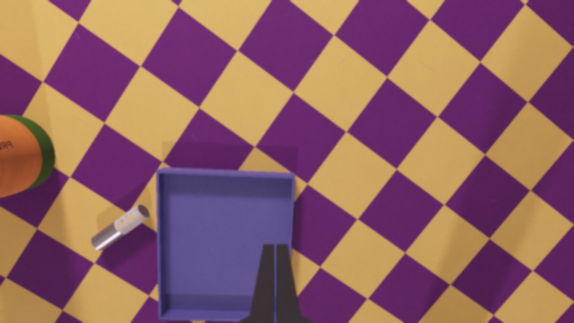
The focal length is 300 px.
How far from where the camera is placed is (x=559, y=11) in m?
0.25

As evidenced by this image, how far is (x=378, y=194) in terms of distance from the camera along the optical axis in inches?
10.63

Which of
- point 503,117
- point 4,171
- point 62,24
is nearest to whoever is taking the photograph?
point 4,171

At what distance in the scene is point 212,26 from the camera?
243mm

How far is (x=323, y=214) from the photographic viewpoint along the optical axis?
27.1 centimetres

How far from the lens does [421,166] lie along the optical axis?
0.27 m

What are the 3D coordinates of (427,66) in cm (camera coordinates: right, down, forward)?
(11.8, -7.9, 25.4)

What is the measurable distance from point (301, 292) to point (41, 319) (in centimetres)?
24.0

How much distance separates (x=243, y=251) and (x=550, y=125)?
0.29 meters

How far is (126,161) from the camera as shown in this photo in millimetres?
257

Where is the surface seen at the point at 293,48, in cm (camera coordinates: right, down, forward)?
(0.6, -9.3, 24.8)

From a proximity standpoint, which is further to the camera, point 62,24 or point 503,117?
point 503,117

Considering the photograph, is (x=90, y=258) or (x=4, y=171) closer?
(x=4, y=171)

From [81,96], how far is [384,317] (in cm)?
33.4

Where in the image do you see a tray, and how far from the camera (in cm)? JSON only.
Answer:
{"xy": [217, 239], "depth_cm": 26.8}

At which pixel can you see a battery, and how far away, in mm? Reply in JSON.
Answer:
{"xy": [120, 227], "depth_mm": 252}

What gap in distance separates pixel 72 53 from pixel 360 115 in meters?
0.24

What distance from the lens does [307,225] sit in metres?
0.27

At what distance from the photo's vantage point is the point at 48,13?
0.24 metres
